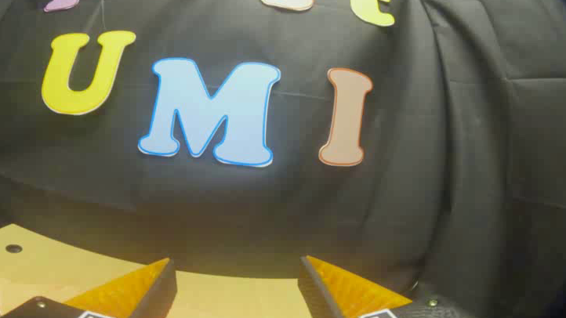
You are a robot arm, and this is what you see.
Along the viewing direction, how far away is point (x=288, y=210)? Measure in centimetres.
Looks like 63.8 cm.
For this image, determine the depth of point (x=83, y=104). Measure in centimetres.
That's 50.0 cm.
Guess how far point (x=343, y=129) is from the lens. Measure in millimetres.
That's 655 mm.
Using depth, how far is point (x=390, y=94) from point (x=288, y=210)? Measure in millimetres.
Roughly 484 mm in a straight line.
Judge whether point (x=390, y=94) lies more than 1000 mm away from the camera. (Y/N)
N
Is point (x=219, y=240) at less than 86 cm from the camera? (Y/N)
Y
